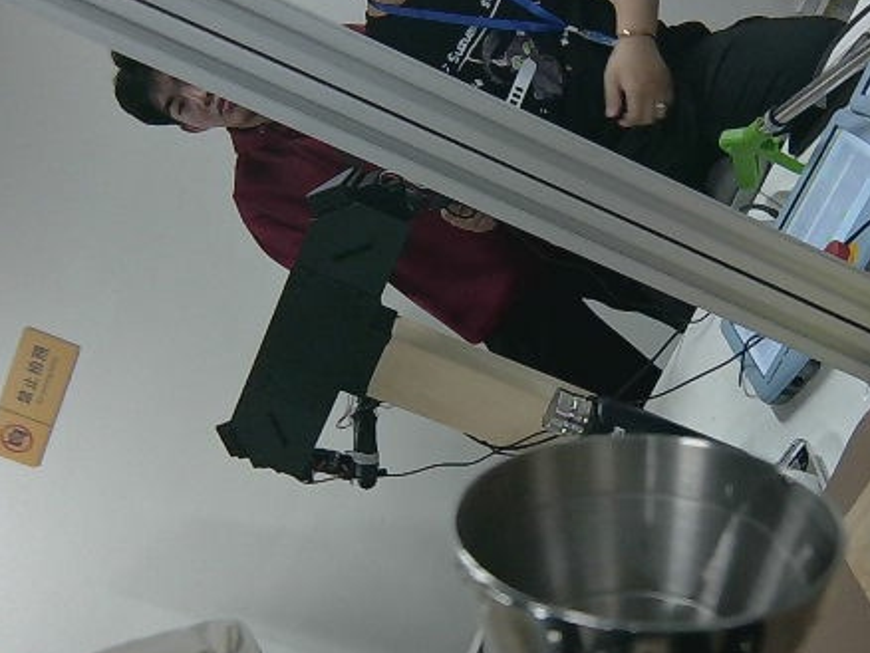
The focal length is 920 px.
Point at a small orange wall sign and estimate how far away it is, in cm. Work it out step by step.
Position in the image: (30, 403)
Endpoints: (2, 387), (60, 407)
Size in pixels = √((60 - 2)² + (407 - 387)²) = 61 px
Real size ≈ 15.8 cm
Depth = focal length × real size / size in pixels = 920 × 15.8 / 61 = 238.3 cm
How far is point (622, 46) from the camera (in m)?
1.469
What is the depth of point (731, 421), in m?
1.088
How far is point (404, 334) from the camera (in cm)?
124.8
